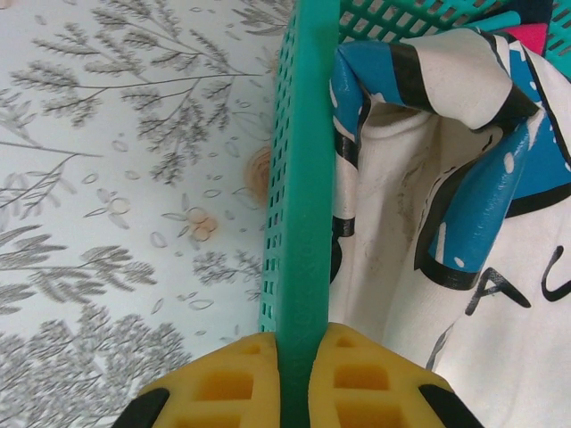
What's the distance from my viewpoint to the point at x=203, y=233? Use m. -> 0.182 m
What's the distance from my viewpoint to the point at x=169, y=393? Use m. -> 0.062 m
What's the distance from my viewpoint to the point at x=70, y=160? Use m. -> 0.159 m
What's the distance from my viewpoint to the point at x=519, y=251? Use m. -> 0.136 m
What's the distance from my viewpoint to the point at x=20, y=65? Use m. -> 0.155 m
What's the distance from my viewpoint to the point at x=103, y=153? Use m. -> 0.165 m
